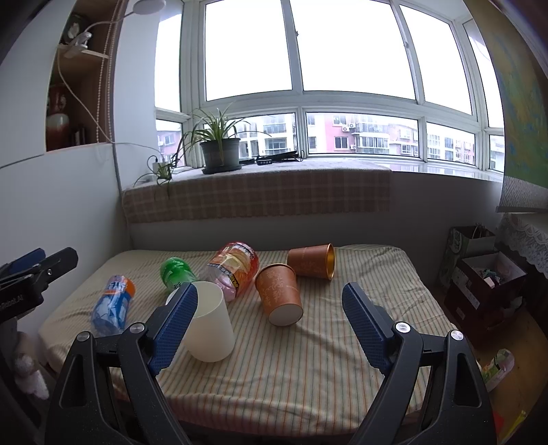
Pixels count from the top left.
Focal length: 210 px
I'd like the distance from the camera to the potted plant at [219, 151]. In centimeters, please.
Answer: I'd say 66.4 centimeters.
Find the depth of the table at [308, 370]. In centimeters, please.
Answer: It's roughly 21.5 centimeters from the lens.
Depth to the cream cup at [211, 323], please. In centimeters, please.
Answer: Roughly 21.4 centimeters from the viewpoint.
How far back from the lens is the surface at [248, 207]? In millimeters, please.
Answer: The depth is 613 millimeters.
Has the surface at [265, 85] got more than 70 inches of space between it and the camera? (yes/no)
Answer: no
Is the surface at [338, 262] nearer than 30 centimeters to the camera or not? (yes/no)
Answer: no
